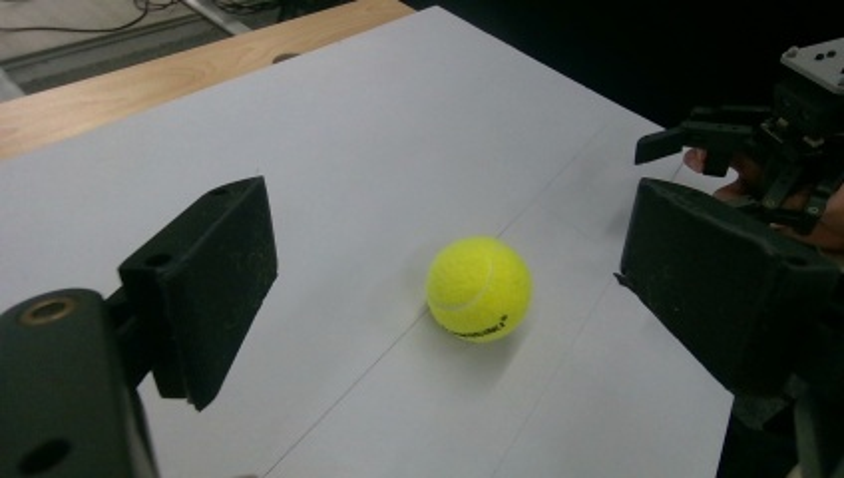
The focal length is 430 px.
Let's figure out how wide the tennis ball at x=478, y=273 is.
6.2 centimeters.
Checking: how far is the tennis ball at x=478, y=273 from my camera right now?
25.0 centimeters.
